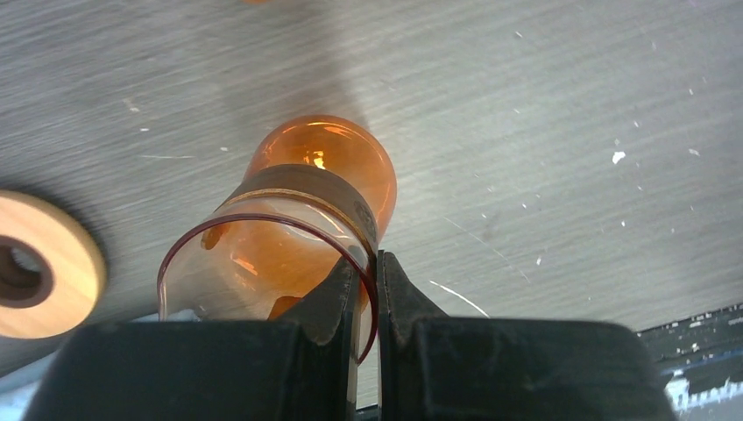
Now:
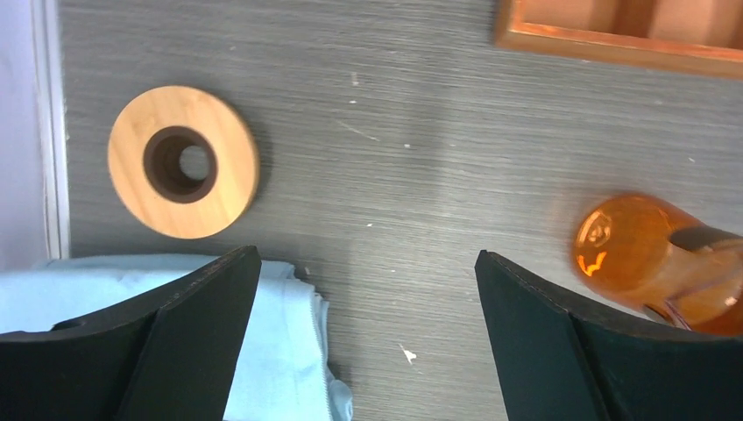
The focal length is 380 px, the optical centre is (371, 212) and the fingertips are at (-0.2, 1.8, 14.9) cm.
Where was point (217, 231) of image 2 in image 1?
[87, 313]
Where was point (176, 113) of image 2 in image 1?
out of view
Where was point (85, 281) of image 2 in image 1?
out of view
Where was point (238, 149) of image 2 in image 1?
[54, 233]
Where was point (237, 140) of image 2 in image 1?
[48, 226]
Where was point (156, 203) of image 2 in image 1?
[12, 315]
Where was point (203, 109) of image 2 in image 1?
out of view
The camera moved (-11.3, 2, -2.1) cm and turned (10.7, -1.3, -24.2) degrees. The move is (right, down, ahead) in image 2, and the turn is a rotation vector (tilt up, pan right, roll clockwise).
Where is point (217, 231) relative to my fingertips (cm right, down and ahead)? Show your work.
In image 1: (87, 313)
Lens distortion: small
Corrected for the turn = (87, 313) rotated by (-10.7, 1.3, 24.2) degrees = (58, 258)
Disparity in x = 58 − 217 = -159 px
Pixels from centre = 58 − 371 = -313 px
Depth = (focal length × move right − pixels from centre × move ahead) ÷ disparity = (380 × (-11.3) − (-313) × (-2.1)) ÷ (-159) = (-4294 − 657.3) ÷ (-159) = -4951.3 ÷ (-159) = 31.1 cm
Right of the camera = (x − centre x) × depth ÷ focal length = (217 − 371) × 31.1 ÷ 380 = -12.6 cm
Down from the camera = (y − centre y) × depth ÷ focal length = (231 − 212) × 31.1 ÷ 380 = 1.6 cm
Offset = (right, down, depth) − fingertips = (-12.6, 1.6, 31.1) − (-0.2, 1.8, 14.9) = (-12.4, -0.2, 16.2) cm
Would closing now pinch that exact spot? no
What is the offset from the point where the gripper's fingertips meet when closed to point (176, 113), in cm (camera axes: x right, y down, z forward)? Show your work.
In image 1: out of view, so can't triangulate
Depth ≈ 28.8 cm
Right of the camera ≈ -14.9 cm
Down from the camera ≈ -7.6 cm
Offset = (right, down, depth) − fingertips = (-14.9, -7.6, 28.8) − (-0.2, 1.8, 14.9) = (-14.7, -9.4, 13.9) cm
Would closing now pinch that exact spot? no
